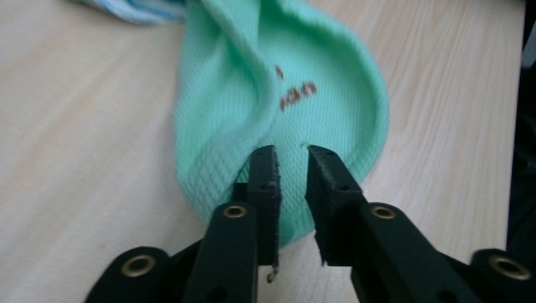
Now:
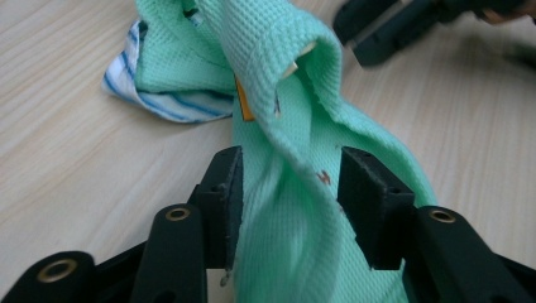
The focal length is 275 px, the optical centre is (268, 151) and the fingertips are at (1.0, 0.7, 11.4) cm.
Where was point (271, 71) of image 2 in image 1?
out of view
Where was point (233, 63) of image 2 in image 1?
out of view
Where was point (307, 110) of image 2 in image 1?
[256, 3]
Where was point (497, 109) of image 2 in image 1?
[463, 18]
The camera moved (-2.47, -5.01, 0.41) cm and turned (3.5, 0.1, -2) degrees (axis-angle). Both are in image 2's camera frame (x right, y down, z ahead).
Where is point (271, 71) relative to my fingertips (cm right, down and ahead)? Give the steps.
Same point in image 1: out of view, so can't triangulate
Depth: about 9.4 cm
Right of the camera = (x - centre x) * depth / focal length = (271 - 268) * 9.4 / 275 = 0.1 cm
Down from the camera = (y - centre y) * depth / focal length = (71 - 151) * 9.4 / 275 = -2.7 cm
From the fingertips = (right, down, depth) - fingertips = (0.1, -2.7, 9.4) - (1.0, 0.7, 11.4) = (-0.9, -3.4, -2.0) cm
Between the fingers? no
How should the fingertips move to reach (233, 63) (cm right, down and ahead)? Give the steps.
Same point in image 1: out of view, so can't triangulate
Depth: about 11.6 cm
Right of the camera = (x - centre x) * depth / focal length = (233 - 268) * 11.6 / 275 = -1.5 cm
Down from the camera = (y - centre y) * depth / focal length = (63 - 151) * 11.6 / 275 = -3.7 cm
From the fingertips = (right, down, depth) - fingertips = (-1.5, -3.7, 11.6) - (1.0, 0.7, 11.4) = (-2.5, -4.4, 0.2) cm
Between the fingers? no
